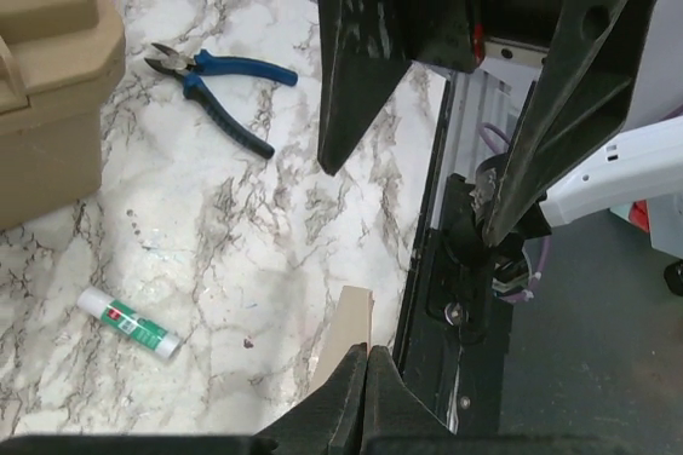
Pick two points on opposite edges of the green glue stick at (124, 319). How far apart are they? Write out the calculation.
Actual span: about 8.3 cm
Edge pixels: (81, 294), (176, 350)
Apparent span = sqrt((176 - 81)^2 + (350 - 294)^2) = 110 px
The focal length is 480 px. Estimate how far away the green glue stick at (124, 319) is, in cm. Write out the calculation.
Depth = focal length * actual span / apparent span = 480 * 8.3 / 110 = 36.2 cm
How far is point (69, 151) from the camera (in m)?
0.328
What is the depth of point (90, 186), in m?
0.392
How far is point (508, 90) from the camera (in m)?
0.716
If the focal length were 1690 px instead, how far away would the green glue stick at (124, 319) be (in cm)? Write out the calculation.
Depth = focal length * actual span / apparent span = 1690 * 8.3 / 110 = 127.5 cm
